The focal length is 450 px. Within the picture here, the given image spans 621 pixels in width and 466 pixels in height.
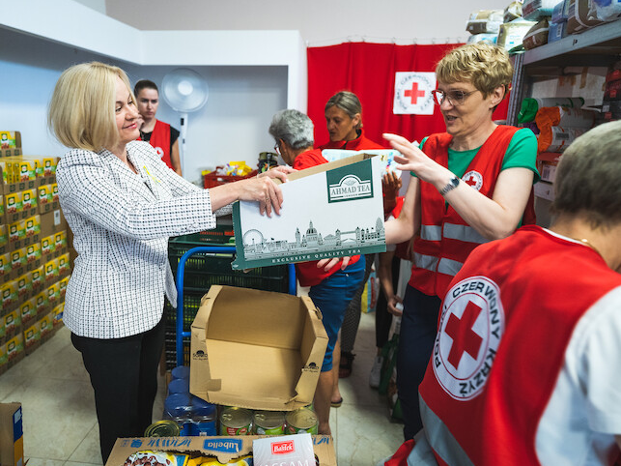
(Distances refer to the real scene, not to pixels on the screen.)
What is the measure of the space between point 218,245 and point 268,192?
85 cm

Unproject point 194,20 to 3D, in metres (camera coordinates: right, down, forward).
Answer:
(-1.33, -2.42, 5.09)

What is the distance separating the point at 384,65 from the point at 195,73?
6.61ft

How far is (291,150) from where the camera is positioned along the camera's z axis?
2311 mm

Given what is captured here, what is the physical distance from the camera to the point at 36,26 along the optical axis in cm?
286

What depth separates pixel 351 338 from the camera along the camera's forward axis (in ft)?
9.77

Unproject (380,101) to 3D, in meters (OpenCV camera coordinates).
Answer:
(0.76, -1.45, 4.97)

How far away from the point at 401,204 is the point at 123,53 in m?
2.99

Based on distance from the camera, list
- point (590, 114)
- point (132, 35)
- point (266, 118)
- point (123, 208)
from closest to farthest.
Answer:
point (123, 208) → point (590, 114) → point (132, 35) → point (266, 118)

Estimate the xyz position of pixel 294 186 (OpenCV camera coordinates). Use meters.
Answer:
(-0.05, -0.14, 1.35)

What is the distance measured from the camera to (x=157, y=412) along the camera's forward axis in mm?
2534

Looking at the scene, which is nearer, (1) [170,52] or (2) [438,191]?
(2) [438,191]

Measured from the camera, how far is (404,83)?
16.2 ft

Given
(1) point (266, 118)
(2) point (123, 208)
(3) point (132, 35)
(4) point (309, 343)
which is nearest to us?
(2) point (123, 208)

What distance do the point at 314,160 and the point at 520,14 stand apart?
4.79ft

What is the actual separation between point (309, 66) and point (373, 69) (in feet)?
2.29

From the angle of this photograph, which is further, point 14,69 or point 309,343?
point 14,69

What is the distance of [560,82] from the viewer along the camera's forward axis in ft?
7.92

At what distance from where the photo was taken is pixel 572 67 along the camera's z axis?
2247 mm

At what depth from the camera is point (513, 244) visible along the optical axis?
0.84m

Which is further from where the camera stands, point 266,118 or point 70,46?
point 266,118

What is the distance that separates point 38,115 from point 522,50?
12.3ft

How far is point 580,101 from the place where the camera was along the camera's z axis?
6.61 feet
